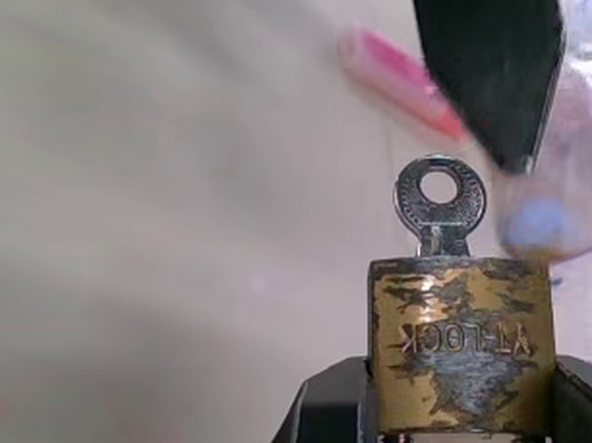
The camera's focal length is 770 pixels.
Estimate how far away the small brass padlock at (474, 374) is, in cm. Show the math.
Actual size ≈ 2.3 cm
Endpoints: (372, 374), (552, 374)
Size in the image = 552 − 372 = 180 px
Depth = focal length × actual size ÷ size in the image = 770 × 2.3 ÷ 180 = 9.8 cm
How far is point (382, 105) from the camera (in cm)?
43.9
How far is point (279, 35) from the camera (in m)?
0.373
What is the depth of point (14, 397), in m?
0.185
